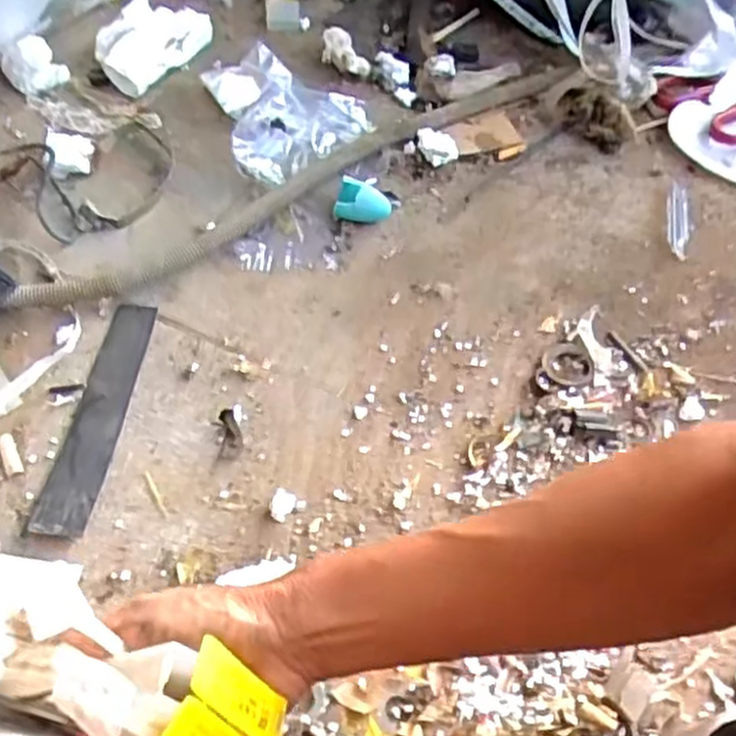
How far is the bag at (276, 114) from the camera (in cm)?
75.8
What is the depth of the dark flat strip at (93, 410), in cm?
58.1
